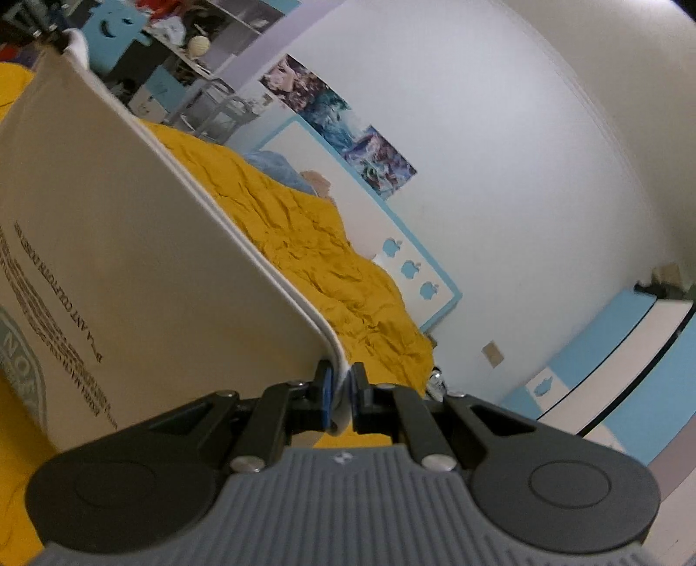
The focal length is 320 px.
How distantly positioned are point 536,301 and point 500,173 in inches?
32.02

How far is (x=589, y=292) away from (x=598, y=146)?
3.282ft

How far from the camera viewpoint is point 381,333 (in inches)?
53.39

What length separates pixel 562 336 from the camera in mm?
1753

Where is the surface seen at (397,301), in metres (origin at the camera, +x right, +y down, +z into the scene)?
(0.257, 0.027, 1.547)

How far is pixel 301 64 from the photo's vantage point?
1.814 m

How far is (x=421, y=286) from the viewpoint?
72.78 inches

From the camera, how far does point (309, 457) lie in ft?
0.200

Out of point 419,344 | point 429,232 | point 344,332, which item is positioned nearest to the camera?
point 344,332

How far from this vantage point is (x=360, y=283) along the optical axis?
1430mm

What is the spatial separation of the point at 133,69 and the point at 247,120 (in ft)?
3.300

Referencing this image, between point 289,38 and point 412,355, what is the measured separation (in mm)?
2209

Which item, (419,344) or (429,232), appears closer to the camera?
(419,344)

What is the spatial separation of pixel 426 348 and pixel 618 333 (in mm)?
1190

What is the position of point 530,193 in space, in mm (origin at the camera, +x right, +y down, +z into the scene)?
(1142, -627, 1677)

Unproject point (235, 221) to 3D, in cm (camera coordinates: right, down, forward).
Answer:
(-37.3, -25.6, 106.4)

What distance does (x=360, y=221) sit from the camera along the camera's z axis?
73.16 inches

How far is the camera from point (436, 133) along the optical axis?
1.747 metres

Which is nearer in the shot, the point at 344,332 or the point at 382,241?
the point at 344,332

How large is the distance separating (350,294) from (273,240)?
0.377m

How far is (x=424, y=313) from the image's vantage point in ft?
6.077

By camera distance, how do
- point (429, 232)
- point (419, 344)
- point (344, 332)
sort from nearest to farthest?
1. point (344, 332)
2. point (419, 344)
3. point (429, 232)

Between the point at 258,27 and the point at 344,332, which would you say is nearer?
the point at 344,332
